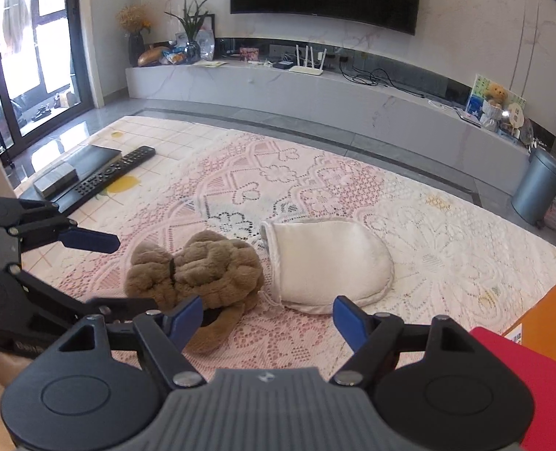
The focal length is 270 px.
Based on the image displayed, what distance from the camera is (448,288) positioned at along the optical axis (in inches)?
10.91

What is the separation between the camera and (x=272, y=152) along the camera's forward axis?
0.479 m

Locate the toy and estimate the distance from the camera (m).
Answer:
(207, 270), 0.223 m

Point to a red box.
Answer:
(522, 372)

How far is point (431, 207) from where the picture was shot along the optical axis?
39.3 cm

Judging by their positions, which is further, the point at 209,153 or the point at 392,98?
the point at 392,98

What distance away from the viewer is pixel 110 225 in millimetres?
326

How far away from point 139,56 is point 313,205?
8.008ft

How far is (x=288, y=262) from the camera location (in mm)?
263

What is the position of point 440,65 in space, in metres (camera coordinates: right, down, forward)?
(0.985, -0.969, 1.229)

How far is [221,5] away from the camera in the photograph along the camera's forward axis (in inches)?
58.47

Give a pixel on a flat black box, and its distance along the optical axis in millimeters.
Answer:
(72, 171), 386 millimeters

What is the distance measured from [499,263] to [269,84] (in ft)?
5.264

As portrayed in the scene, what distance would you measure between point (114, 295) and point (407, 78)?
1.809 meters

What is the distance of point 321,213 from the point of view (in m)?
0.358

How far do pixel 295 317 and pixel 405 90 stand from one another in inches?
65.48

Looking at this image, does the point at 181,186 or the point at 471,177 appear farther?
the point at 471,177

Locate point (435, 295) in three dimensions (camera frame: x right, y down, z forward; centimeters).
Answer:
(18.2, 7.9, 27.1)

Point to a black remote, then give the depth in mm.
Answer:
[116, 167], 415 mm

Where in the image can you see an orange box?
(544,317)

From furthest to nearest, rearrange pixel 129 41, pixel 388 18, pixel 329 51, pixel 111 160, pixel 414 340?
pixel 129 41
pixel 329 51
pixel 388 18
pixel 111 160
pixel 414 340

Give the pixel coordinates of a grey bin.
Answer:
(540,182)

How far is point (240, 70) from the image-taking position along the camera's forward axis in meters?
1.560
